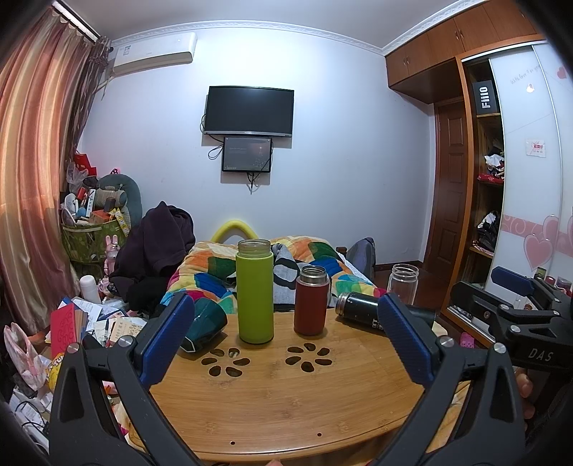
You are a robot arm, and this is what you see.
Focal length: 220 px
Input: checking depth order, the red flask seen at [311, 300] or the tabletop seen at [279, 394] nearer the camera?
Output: The tabletop
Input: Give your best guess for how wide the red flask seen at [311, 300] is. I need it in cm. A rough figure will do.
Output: 6 cm
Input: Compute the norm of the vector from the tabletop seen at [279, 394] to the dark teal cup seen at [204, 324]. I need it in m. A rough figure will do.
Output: 0.16 m
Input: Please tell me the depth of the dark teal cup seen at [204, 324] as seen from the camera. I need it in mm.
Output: 319 mm
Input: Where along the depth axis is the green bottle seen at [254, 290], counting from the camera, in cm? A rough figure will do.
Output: 34 cm
